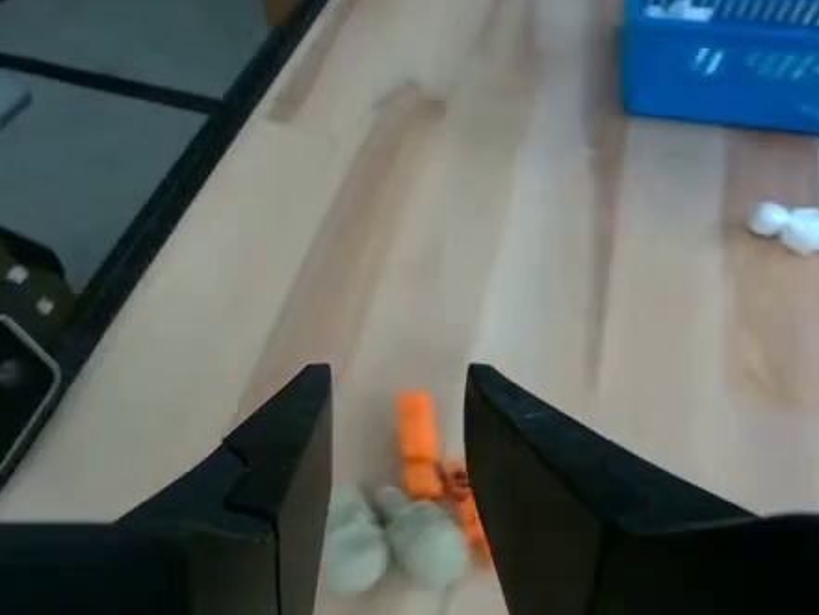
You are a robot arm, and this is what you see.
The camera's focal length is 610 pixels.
* **the orange-and-grey trinkets located at <402, 513> up/down from approach axis (gripper frame):** 7.0 cm down
* **the orange-and-grey trinkets located at <402, 513> offset from the jaw tips along pointing direction:** 5.3 cm
